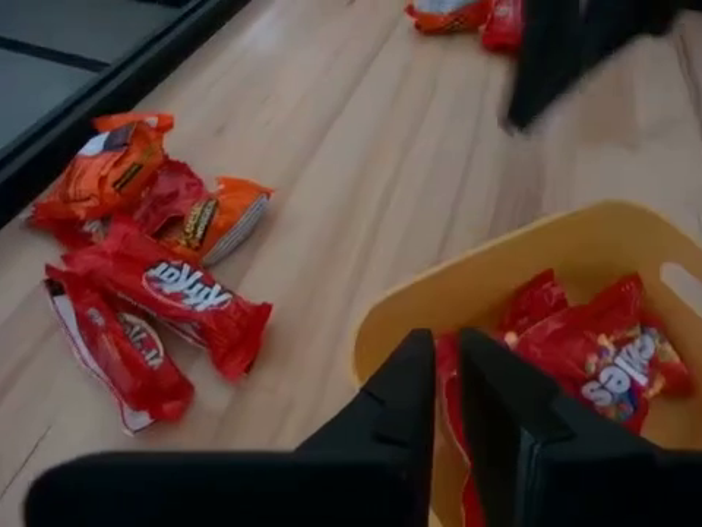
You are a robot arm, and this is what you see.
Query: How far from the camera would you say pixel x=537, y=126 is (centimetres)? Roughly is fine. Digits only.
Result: 33
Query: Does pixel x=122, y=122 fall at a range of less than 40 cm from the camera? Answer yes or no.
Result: Yes
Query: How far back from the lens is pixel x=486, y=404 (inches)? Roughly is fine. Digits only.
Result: 3
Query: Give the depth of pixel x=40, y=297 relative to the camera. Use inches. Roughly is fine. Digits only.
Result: 9
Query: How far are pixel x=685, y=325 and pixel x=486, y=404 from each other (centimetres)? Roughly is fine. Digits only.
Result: 17
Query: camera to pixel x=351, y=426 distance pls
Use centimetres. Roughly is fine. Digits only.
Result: 6
